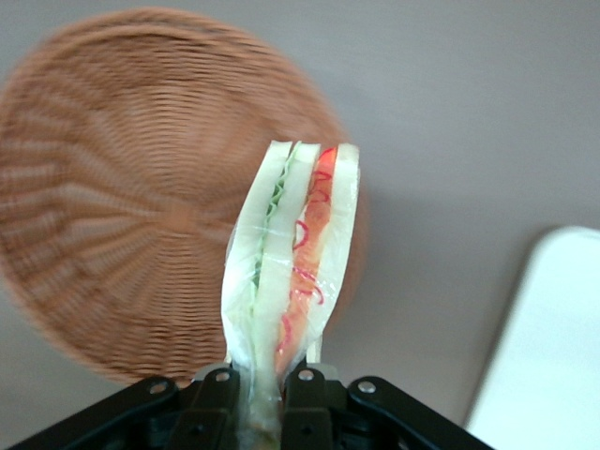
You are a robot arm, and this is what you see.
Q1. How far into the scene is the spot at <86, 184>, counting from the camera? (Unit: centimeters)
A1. Roughly 30.9 centimeters.

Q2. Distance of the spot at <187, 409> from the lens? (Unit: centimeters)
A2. 9.5 centimeters or so.

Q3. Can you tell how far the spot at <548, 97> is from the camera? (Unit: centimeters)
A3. Approximately 28.9 centimeters.

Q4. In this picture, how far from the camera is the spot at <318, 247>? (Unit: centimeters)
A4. It's roughly 13.4 centimeters from the lens.

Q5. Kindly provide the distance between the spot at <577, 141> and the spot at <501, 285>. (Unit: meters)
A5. The distance is about 0.135 meters.

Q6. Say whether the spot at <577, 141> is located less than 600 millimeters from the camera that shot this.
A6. yes

